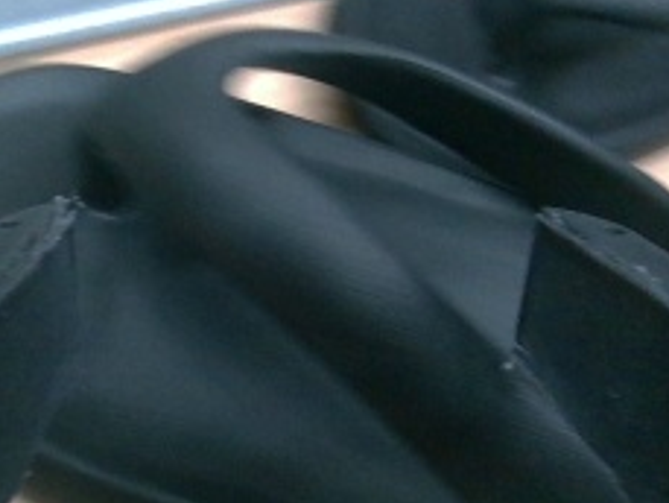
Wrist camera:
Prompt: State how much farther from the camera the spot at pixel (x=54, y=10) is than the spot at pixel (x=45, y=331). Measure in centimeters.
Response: 12.1 cm.

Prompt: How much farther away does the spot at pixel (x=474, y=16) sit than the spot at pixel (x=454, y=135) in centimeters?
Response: 3.3 cm.

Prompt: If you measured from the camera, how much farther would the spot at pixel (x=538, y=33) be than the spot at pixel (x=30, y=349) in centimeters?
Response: 13.0 cm.

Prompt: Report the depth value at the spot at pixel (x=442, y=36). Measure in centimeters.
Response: 21.7 cm.

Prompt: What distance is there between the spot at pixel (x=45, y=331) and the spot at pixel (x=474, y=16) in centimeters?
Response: 19.1 cm.

